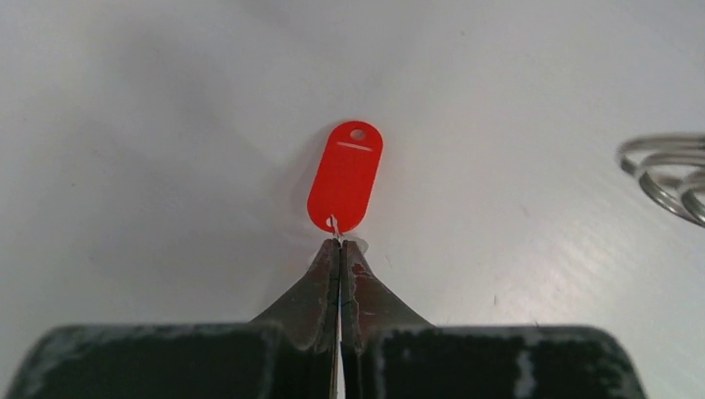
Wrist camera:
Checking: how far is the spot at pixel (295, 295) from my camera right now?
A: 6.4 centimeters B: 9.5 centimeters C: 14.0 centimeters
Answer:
B
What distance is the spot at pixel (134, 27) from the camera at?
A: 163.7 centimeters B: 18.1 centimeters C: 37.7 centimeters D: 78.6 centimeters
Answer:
B
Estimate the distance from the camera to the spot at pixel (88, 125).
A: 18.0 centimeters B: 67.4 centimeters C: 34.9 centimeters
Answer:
A
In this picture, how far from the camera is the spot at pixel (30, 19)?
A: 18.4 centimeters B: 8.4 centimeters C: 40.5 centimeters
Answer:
A
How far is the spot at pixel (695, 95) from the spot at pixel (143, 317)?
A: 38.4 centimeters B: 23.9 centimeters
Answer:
B
